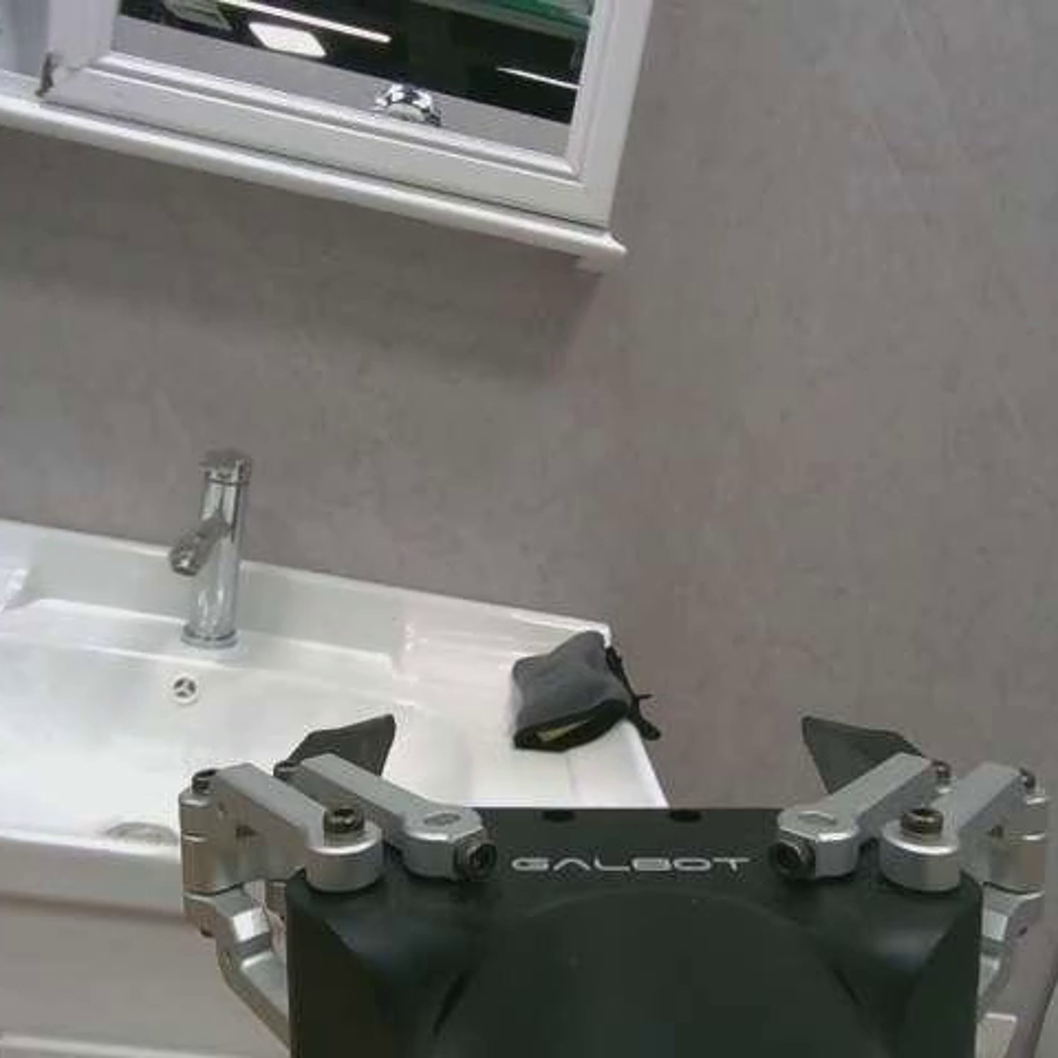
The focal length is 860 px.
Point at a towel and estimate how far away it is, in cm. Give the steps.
Pixel: (574, 695)
Endpoints: (512, 700), (630, 684)
Size in pixels = sqrt((630 - 512)^2 + (700 - 684)^2) = 119 px
Real size: about 10.9 cm
Distance = focal length * real size / size in pixels = 860 * 10.9 / 119 = 78.8 cm
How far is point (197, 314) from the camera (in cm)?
83.5
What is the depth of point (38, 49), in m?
0.772
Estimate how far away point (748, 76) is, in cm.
82.9
